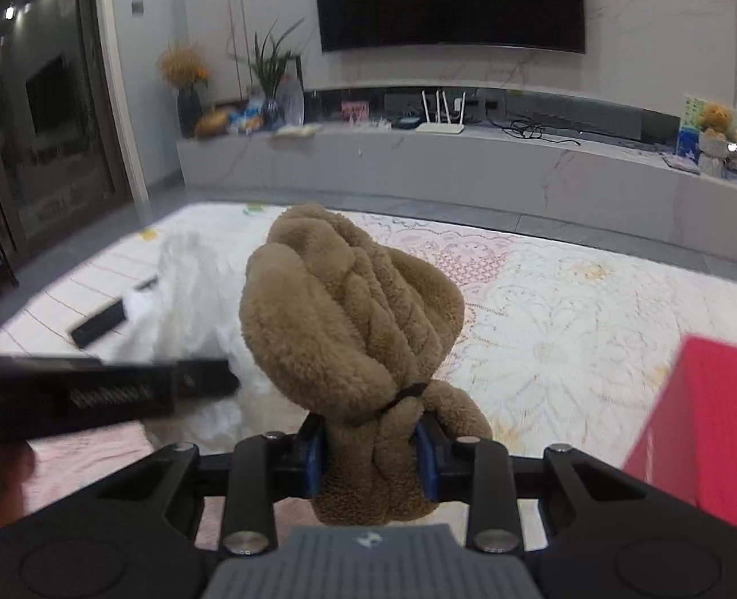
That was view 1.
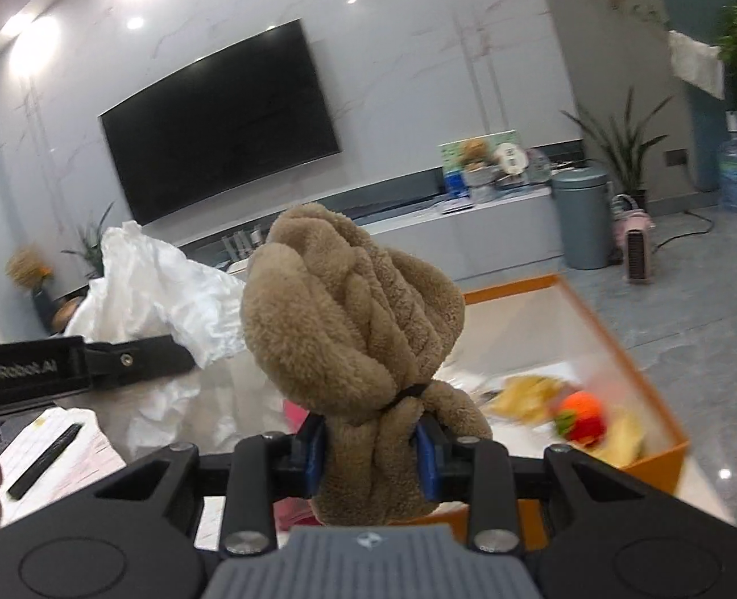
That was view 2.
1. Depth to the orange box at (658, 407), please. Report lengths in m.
Roughly 0.22 m.
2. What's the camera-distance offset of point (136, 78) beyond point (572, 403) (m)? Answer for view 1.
Point (136, 78) is farther by 1.74 m.
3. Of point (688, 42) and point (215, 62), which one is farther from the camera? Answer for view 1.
I'd go with point (215, 62).
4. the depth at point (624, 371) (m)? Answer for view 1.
Its depth is about 0.31 m.
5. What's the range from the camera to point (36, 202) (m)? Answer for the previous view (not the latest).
Approximately 1.87 m.
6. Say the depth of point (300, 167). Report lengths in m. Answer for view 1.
1.97 m.
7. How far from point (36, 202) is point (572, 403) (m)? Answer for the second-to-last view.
approx 2.69 m
